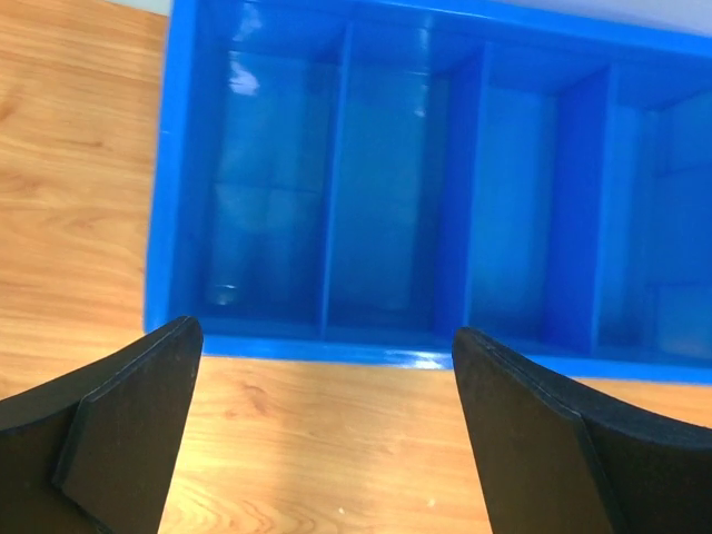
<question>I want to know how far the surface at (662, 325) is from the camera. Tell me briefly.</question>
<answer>Estimated at 345 mm.</answer>
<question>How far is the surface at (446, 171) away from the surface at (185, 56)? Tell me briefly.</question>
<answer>That's roughly 182 mm.</answer>
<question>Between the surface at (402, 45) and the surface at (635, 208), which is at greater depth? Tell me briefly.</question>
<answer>The surface at (635, 208), by depth.</answer>
